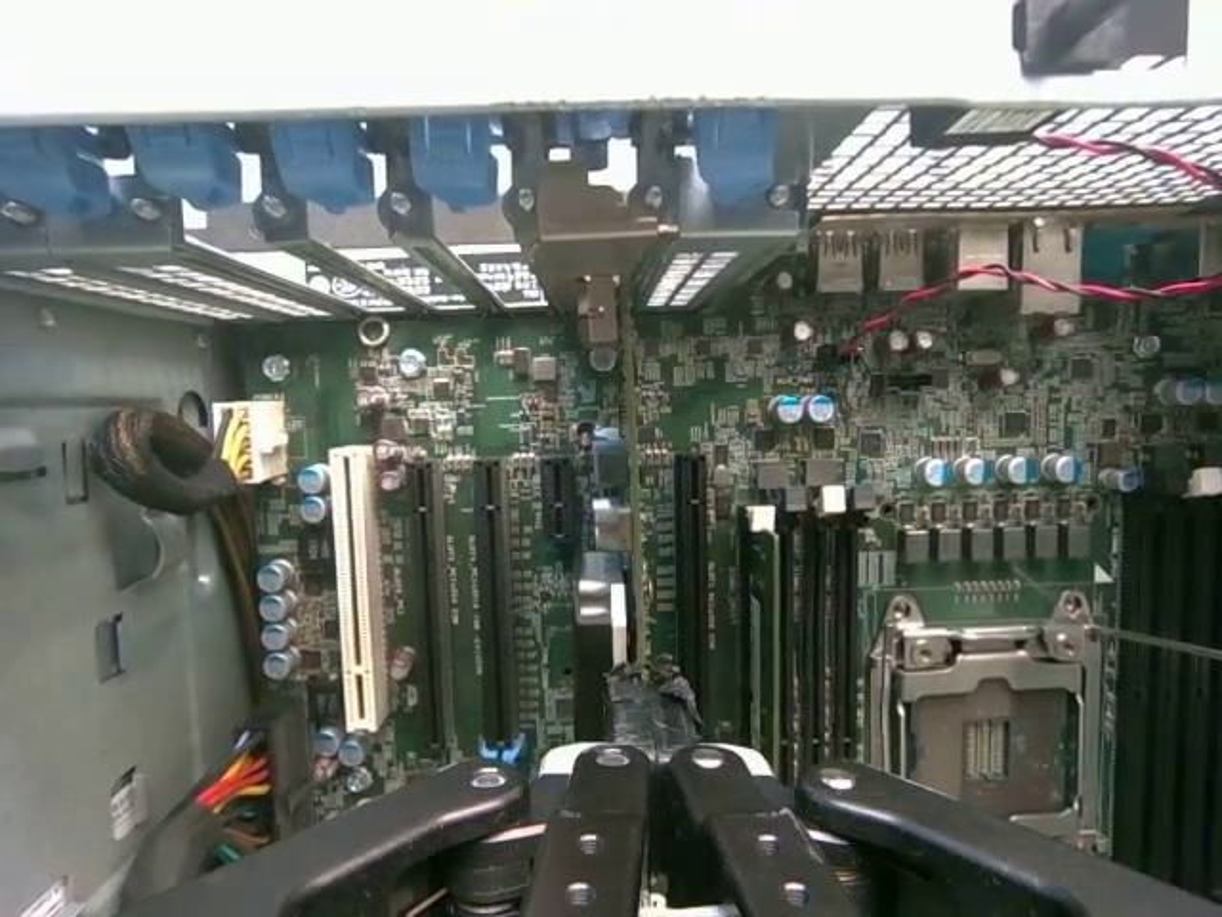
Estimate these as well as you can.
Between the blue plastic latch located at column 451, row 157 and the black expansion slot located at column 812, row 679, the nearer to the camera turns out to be the blue plastic latch.
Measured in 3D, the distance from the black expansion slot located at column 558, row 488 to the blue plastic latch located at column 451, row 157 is 131 mm.
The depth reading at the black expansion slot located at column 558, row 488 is 230 mm.
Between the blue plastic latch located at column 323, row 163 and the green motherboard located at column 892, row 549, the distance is 198 mm.
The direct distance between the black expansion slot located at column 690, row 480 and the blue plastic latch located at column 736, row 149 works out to 131 mm.
